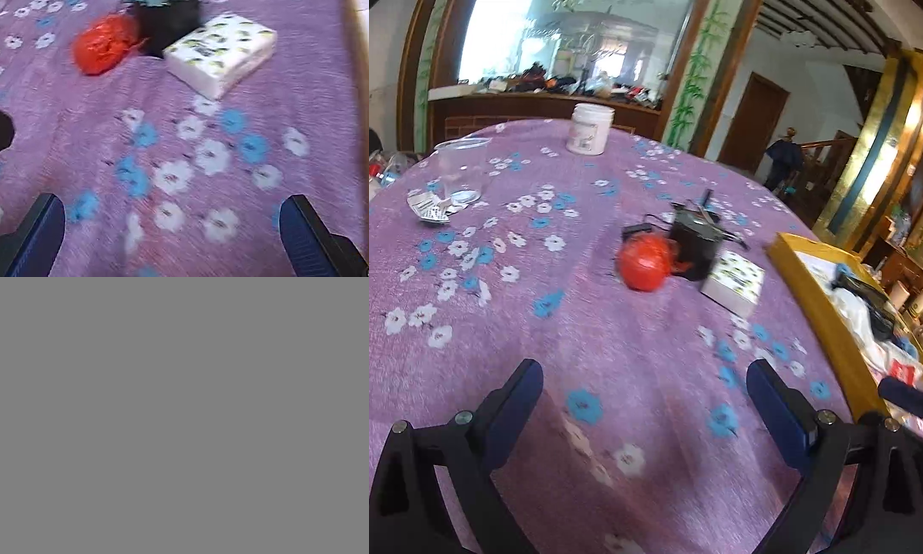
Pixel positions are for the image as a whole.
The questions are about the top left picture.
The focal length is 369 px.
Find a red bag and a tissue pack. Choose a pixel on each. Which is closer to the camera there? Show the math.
Red bag: at (105, 47), depth ≈ 29.6 cm
Tissue pack: at (222, 53), depth ≈ 26.6 cm
Comparison: 26.6 < 29.6
Closer: tissue pack
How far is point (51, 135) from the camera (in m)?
0.262
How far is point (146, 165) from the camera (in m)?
0.229
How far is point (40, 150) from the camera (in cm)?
25.3
